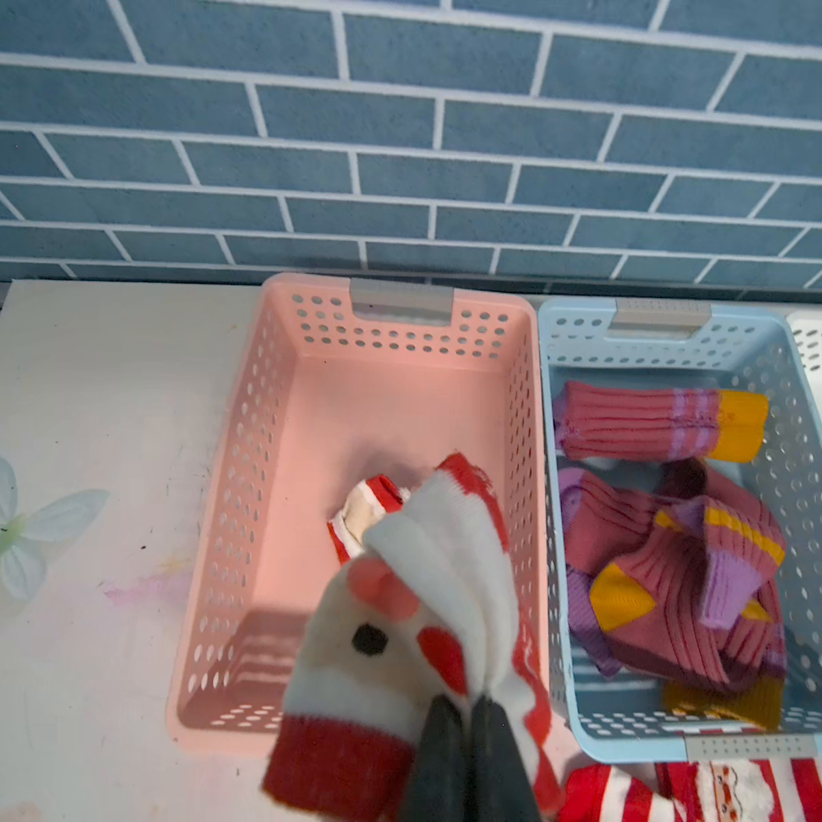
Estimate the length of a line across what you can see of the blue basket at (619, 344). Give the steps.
Physical size ~ 29.9 cm
Edge pixels: (717, 304), (732, 758)
Apparent size = sqrt((732 - 717)**2 + (758 - 304)**2) = 454 px
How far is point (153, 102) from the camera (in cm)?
30.7
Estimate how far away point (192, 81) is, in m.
0.297
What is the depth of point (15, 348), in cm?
40.1
